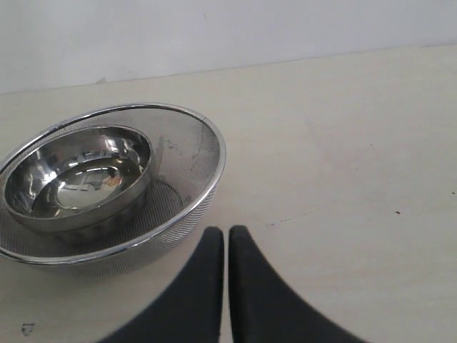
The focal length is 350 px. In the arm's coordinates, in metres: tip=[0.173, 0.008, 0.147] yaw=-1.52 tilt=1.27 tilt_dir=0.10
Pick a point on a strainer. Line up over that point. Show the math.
Strainer: pixel (193, 179)
Where the gripper would land: below the picture
Error right in the picture ≈ -0.054 m
Error up in the picture ≈ 0.217 m
Picture right, in the arm's axes = (cos(yaw), sin(yaw)) = (cos(-1.52), sin(-1.52)) = (0.051, -0.999)
Picture up, in the arm's axes = (-sin(yaw), cos(yaw)) = (0.999, 0.051)
Move = error right · picture right + error up · picture up = -0.054 · (0.051, -0.999) + 0.217 · (0.999, 0.051) = (0.214, 0.065) m
Goal = tip + move = (0.173, 0.008) + (0.214, 0.065) = (0.387, 0.073) m
Distance to move = √(0.214² + 0.065²) = 0.224 m
Lined up to begin with (within 0.02 m)? 0.224 ≥ 0.02, so no
